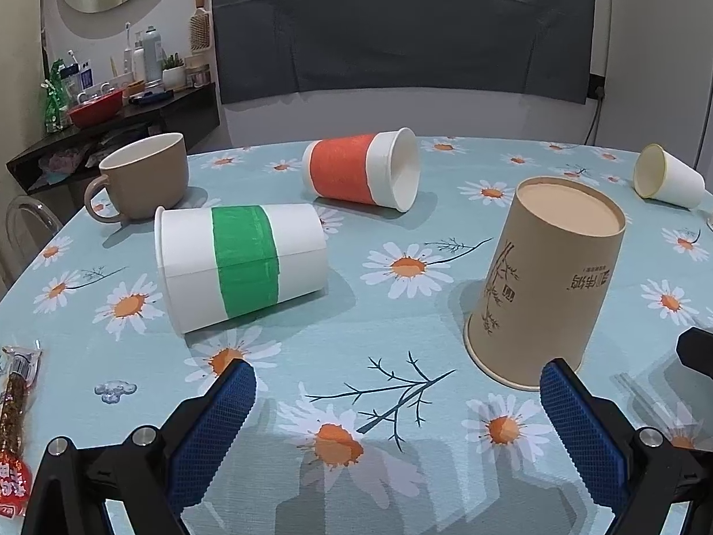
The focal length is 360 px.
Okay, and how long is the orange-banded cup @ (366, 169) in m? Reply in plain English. My estimate is 0.106 m.
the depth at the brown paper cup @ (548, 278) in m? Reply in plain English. It's 0.131 m away.
